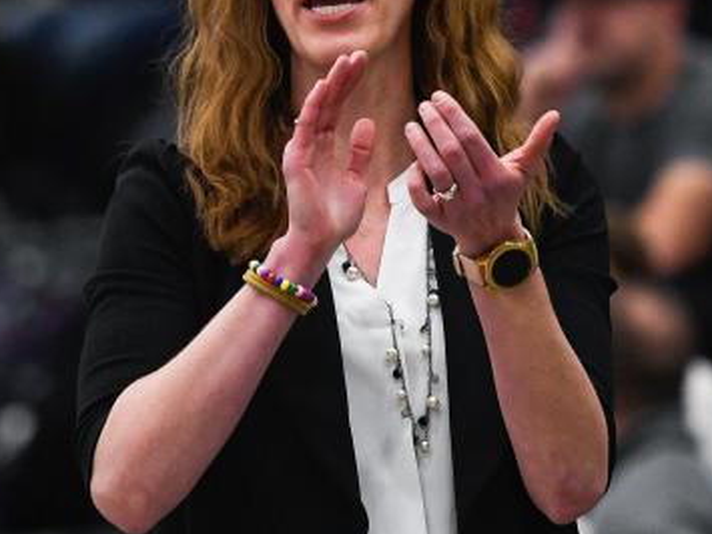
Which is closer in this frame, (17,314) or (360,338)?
(360,338)

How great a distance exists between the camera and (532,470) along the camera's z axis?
20.2 feet

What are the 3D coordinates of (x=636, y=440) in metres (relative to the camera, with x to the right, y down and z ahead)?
(0.59, 0.36, 13.01)

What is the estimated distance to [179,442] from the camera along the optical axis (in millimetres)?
5923

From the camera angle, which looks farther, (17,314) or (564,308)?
(17,314)

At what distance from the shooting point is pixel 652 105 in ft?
56.5

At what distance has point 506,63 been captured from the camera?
21.7 feet

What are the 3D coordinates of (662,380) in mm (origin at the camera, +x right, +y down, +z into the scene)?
(652, 241, 13197)

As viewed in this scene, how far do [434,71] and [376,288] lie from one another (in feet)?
1.08

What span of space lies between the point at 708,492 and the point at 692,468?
2.5 inches

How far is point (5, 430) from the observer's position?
18.5m

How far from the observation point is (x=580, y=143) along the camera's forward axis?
17.2m

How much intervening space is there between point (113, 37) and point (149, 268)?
15568mm

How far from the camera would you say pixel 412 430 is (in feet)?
20.5

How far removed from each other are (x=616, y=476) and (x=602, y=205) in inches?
243

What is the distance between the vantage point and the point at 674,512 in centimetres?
1262

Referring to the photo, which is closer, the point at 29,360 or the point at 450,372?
the point at 450,372

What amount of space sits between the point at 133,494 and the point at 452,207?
0.42m

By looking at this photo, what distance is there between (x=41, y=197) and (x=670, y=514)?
979 cm

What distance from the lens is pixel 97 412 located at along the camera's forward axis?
242 inches

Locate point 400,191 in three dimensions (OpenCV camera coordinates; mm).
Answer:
(46, -78, 6486)
